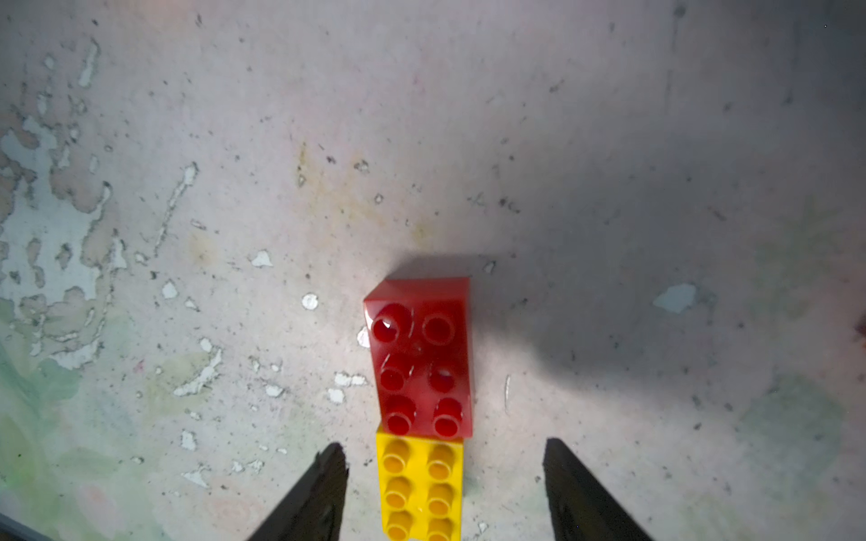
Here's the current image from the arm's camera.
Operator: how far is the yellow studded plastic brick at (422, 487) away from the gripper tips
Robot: 29 mm
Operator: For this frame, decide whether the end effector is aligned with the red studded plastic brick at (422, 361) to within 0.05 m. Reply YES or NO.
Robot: YES
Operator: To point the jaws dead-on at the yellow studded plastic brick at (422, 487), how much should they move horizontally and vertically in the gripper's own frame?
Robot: left by 6 mm and down by 27 mm
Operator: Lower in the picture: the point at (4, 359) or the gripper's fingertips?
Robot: the gripper's fingertips
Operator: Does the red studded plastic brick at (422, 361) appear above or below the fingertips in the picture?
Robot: above
